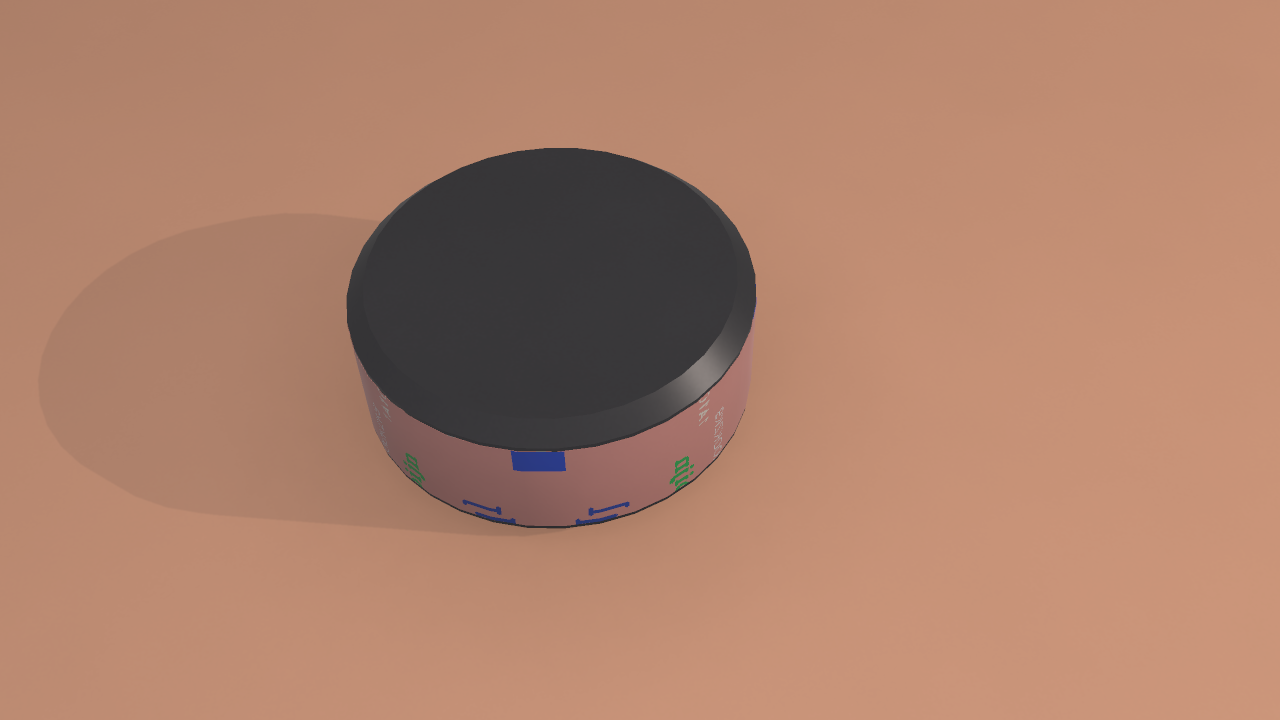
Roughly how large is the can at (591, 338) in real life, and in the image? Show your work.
Actual size ≈ 8.1 cm
Edge pixels: (351, 338), (753, 338)
Size in pixels = 753 - 351 = 402 px
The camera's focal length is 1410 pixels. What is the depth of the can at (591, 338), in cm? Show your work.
Distance = focal length × actual size / size in pixels = 1410 × 8.1 / 402 = 28.4 cm
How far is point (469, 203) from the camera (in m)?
0.304
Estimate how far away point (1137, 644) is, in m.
0.272
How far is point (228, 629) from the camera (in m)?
0.277
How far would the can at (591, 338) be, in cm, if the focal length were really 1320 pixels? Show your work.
Distance = focal length × actual size / size in pixels = 1320 × 8.1 / 402 = 26.6 cm
